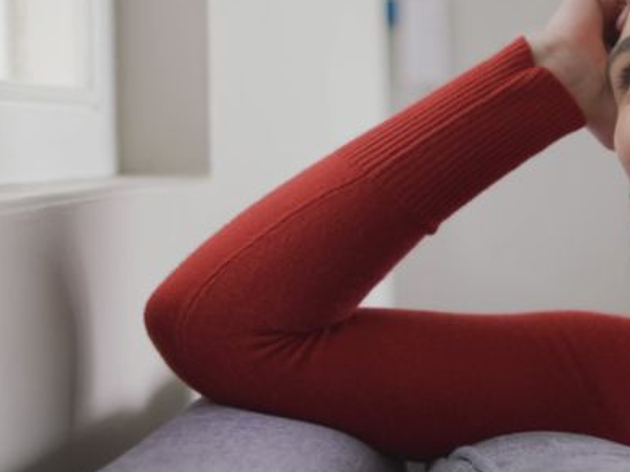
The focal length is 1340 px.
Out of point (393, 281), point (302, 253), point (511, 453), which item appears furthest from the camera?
point (393, 281)

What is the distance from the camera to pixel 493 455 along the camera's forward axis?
0.91 metres

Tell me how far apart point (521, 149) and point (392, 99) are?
8.71ft

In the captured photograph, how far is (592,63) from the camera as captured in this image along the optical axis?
1.27 m

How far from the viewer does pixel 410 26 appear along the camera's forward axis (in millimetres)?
3840

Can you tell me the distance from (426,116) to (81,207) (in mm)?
329

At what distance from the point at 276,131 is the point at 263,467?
98 cm

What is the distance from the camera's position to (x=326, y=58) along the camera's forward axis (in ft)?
7.28

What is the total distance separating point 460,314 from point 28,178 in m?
0.40

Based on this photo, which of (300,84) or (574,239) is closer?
(300,84)

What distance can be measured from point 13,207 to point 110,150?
1.57ft

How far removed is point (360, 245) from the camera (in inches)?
46.8

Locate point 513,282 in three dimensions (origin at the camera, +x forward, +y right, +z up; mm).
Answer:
(3801, 563, -134)

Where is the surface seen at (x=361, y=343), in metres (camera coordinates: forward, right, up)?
(1.16, 0.04, -0.09)

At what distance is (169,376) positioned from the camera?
140cm

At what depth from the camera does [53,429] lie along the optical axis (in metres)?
1.05

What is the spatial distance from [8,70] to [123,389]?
0.36 m

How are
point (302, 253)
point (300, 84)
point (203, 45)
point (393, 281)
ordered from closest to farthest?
1. point (302, 253)
2. point (203, 45)
3. point (300, 84)
4. point (393, 281)

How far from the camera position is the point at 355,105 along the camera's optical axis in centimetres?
252

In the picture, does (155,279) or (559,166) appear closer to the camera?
(155,279)

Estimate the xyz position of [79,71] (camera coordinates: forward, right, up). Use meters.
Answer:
(1.40, -0.23, 0.17)

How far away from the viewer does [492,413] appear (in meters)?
1.13

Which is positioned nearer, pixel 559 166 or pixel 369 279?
pixel 369 279
